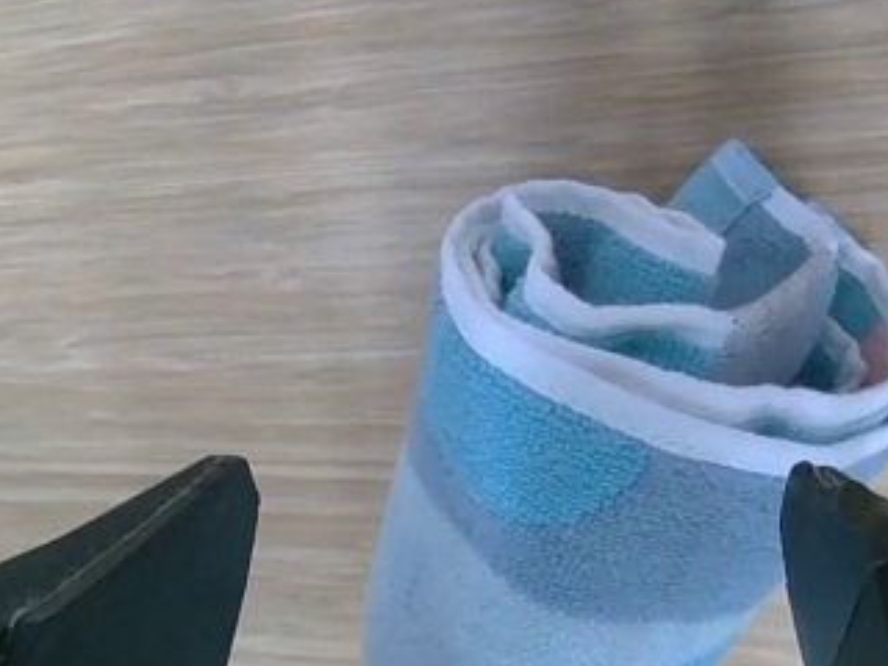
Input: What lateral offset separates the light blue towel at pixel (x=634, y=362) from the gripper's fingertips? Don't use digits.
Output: right: eighteen millimetres
